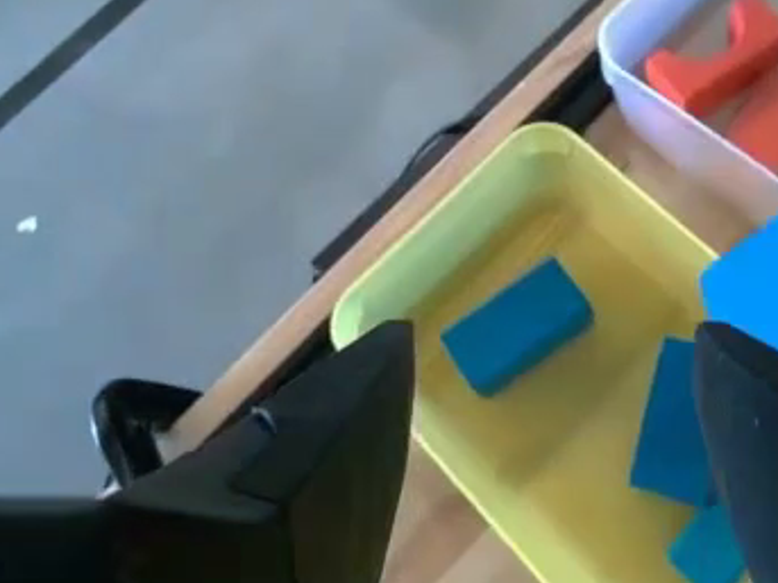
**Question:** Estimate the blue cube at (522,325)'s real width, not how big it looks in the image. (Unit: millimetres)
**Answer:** About 34 mm

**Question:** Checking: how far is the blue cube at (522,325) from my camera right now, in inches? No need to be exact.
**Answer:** About 12 in

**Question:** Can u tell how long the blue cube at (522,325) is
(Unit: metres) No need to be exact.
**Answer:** About 0.06 m

